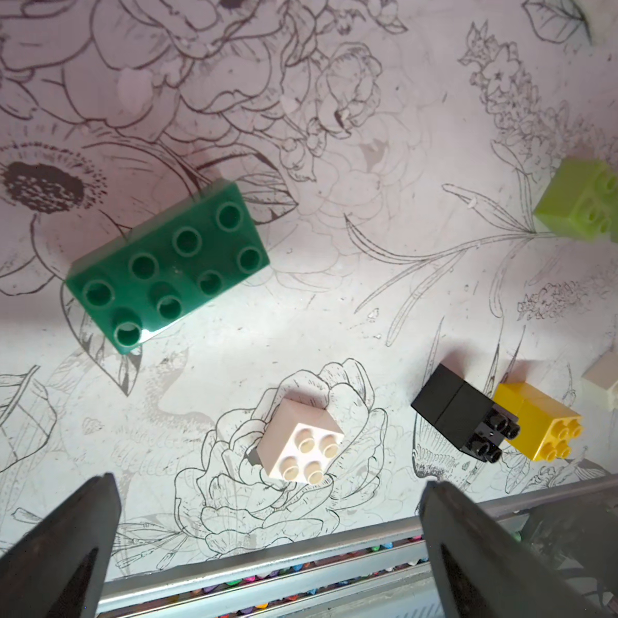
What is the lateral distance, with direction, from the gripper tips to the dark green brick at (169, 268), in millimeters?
Close to 35 millimeters to the left.
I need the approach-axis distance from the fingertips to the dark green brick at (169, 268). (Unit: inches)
1.9 inches more.
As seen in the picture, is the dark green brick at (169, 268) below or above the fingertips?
The dark green brick at (169, 268) appears above the fingertips in the picture.
